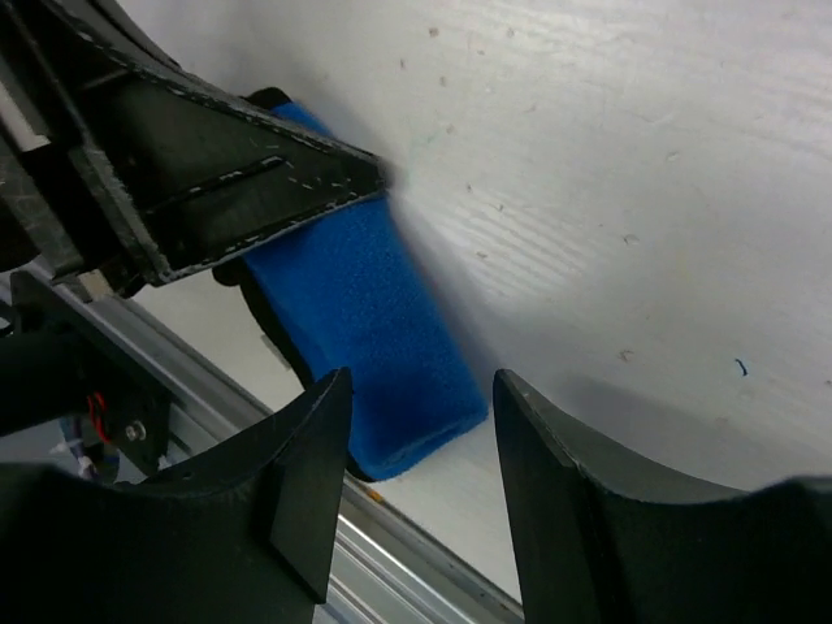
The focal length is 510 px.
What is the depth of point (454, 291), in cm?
18.8
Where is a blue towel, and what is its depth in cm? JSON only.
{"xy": [351, 299], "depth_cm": 18.3}
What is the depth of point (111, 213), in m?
0.16
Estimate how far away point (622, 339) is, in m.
0.16
